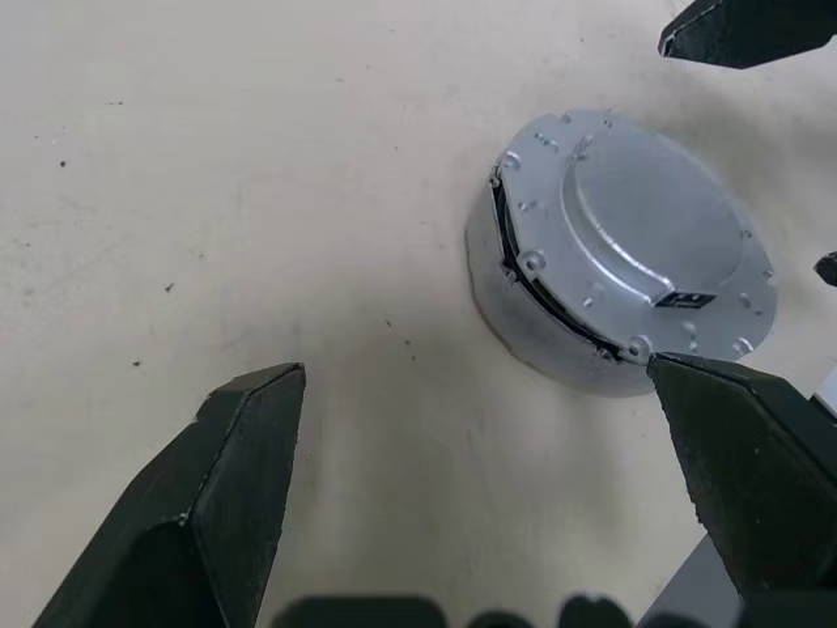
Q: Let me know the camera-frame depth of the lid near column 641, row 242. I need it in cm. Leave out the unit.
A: 14
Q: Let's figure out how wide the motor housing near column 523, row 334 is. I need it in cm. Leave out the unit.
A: 9
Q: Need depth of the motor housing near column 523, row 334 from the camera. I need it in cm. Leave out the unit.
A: 14
